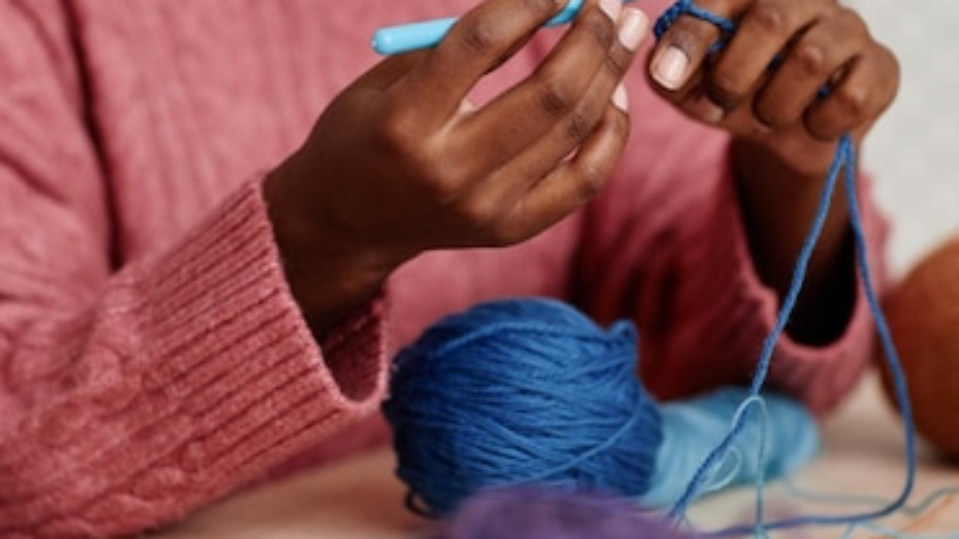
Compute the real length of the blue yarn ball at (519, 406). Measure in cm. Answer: 10.9 cm
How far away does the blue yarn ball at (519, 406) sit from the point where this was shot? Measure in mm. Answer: 1232 mm
